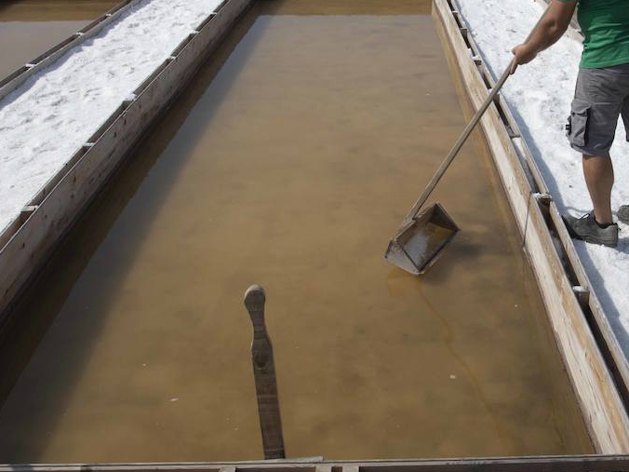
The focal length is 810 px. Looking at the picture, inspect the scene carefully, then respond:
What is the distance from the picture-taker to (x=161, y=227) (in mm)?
3733

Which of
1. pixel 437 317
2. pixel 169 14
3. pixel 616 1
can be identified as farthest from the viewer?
pixel 169 14

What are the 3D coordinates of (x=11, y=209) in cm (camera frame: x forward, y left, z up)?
(359, 129, 12)

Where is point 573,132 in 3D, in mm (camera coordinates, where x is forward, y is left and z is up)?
(2784, -924, 367)

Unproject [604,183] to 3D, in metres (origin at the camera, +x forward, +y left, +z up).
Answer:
(2.81, -1.04, 0.19)

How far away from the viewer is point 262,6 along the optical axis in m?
7.85

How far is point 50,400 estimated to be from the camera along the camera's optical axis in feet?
9.07

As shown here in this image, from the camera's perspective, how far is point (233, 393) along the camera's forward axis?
2701mm

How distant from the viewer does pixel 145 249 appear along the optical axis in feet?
11.7

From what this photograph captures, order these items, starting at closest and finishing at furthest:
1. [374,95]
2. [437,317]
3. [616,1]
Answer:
[616,1] < [437,317] < [374,95]

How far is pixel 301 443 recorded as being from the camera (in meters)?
2.48

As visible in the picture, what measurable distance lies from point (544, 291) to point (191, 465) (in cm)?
154

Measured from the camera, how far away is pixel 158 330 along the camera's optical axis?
3.04 m

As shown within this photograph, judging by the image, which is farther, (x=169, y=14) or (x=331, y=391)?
(x=169, y=14)

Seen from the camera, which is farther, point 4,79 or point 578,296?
point 4,79

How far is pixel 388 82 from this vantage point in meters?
5.41

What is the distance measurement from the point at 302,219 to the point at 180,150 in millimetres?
1158

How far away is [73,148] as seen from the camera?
13.6ft

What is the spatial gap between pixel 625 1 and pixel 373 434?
160cm

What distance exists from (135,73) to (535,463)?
13.4ft

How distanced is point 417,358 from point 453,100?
262 centimetres

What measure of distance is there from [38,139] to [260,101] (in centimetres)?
144
